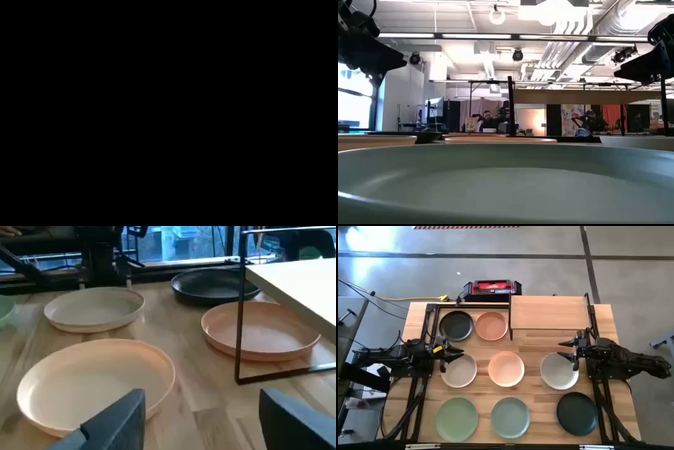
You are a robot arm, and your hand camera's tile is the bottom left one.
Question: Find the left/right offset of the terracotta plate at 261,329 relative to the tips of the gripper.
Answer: 13.0 centimeters right

